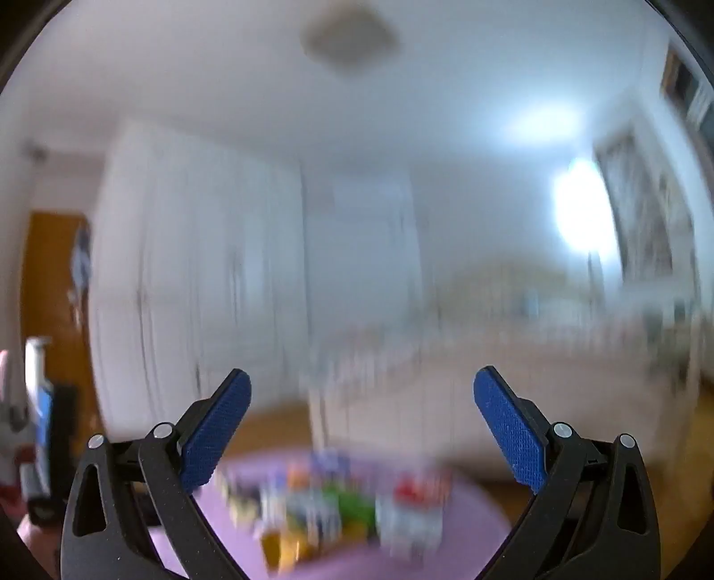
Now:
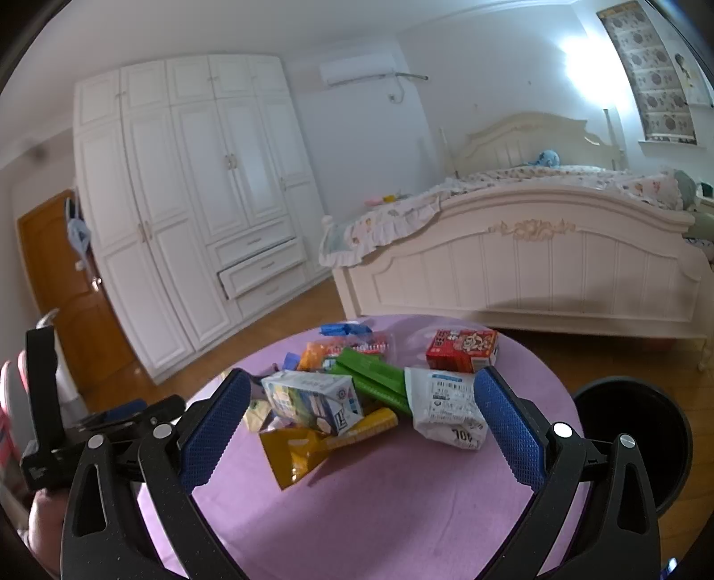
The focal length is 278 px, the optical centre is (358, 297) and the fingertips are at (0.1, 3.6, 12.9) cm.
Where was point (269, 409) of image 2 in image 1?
[260, 510]
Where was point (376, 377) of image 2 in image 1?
[355, 500]
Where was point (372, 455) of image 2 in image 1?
[346, 561]
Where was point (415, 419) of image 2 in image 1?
[382, 533]
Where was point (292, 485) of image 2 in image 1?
[278, 573]
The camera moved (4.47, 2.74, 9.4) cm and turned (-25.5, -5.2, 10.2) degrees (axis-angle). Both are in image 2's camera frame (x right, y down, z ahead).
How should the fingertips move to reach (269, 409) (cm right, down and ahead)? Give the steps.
In image 1: (260, 510)
Lens distortion: too large to triangulate
Depth ≈ 33.0 cm
Right of the camera ≈ -11.6 cm
Down from the camera ≈ 14.6 cm
From the fingertips = (right, down, depth) - fingertips = (-11.6, 14.6, 33.0) - (0.1, 3.6, 12.9) = (-11.7, 11.0, 20.1) cm
Would closing now pinch that exact spot? no
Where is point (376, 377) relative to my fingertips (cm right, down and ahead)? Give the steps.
In image 1: (355, 500)
Lens distortion: too large to triangulate
Depth ≈ 30.3 cm
Right of the camera ≈ 2.1 cm
Down from the camera ≈ 8.9 cm
From the fingertips = (right, down, depth) - fingertips = (2.1, 8.9, 30.3) - (0.1, 3.6, 12.9) = (2.0, 5.3, 17.4) cm
Would closing now pinch that exact spot? no
